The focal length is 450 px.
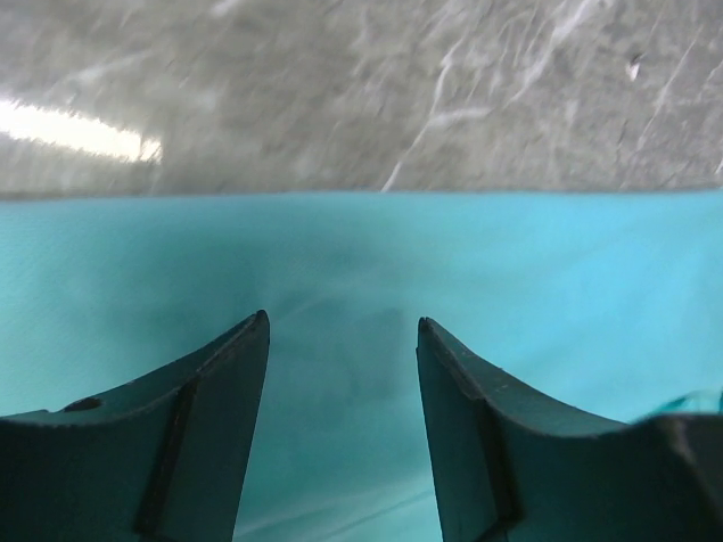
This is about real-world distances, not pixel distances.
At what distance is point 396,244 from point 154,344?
9.3 cm

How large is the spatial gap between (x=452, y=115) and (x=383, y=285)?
7.3 cm

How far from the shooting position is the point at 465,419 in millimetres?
84

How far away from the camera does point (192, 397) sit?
0.277 feet

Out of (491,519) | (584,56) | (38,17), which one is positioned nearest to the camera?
(491,519)

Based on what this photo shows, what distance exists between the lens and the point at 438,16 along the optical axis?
0.167m

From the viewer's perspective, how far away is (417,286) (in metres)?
0.182

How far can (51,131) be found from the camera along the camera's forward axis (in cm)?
12.2

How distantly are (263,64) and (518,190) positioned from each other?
0.118 meters

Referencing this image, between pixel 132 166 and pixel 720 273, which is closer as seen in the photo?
pixel 132 166

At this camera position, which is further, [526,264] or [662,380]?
[662,380]

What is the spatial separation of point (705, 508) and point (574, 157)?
8.08 inches

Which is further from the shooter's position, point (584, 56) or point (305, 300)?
point (584, 56)

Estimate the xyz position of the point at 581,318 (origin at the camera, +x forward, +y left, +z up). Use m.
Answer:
(0.224, -0.111, -0.024)

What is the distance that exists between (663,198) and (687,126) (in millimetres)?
43

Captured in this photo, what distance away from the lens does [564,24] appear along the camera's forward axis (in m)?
0.194

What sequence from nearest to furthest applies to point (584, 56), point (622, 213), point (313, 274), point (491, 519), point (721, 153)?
point (491, 519) < point (313, 274) < point (584, 56) < point (622, 213) < point (721, 153)

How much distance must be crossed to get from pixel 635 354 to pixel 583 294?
2.36 inches

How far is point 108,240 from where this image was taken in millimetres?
130

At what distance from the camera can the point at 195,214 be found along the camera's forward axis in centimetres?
13.9

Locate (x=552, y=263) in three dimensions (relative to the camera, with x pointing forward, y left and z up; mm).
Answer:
(210, -90, 4)

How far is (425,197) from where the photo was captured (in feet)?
0.577

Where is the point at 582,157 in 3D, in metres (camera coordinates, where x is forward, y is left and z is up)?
(0.211, -0.105, 0.054)
